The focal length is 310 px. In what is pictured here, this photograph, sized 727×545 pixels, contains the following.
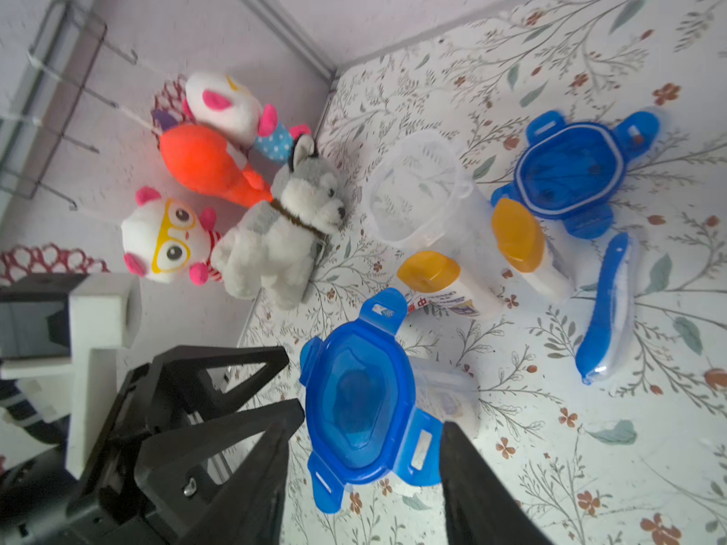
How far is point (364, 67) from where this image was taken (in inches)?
21.97

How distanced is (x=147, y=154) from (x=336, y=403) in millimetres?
520

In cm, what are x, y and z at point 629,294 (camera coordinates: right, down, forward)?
(19.3, 1.5, 22.1)

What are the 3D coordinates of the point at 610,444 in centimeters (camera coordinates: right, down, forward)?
(17.3, 11.2, 21.5)

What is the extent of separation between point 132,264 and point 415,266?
0.440 metres

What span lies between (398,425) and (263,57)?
2.209ft

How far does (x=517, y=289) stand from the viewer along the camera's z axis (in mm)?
283

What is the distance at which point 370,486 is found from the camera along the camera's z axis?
331 millimetres

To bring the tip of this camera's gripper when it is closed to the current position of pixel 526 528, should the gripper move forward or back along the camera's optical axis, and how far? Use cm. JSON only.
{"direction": "back", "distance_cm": 3.7}

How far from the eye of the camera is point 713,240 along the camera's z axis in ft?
0.675

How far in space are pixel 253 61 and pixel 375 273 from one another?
48.0 centimetres

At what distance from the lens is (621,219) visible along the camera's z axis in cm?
24.4

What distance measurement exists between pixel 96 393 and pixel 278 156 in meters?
0.486

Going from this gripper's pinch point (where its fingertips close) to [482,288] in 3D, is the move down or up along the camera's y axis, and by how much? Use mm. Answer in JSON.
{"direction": "up", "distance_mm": 37}

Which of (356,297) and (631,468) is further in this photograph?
(356,297)

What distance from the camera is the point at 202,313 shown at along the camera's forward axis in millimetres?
625

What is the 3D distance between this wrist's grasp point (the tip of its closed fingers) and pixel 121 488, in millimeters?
136

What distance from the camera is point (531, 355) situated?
26.2cm

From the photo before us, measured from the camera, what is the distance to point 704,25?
0.238 meters

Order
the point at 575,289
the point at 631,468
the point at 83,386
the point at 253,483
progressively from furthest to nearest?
the point at 575,289
the point at 631,468
the point at 83,386
the point at 253,483

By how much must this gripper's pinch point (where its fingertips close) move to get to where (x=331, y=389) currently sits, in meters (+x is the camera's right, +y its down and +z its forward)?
(-0.022, 0.022, 0.104)

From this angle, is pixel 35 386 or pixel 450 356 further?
pixel 450 356

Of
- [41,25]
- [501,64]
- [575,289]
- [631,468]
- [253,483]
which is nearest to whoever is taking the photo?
[253,483]

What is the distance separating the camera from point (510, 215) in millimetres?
181

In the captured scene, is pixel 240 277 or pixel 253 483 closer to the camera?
pixel 253 483

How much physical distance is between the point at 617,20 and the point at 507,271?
0.243 m

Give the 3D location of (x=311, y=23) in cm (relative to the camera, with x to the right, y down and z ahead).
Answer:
(-9.8, -44.2, 57.1)
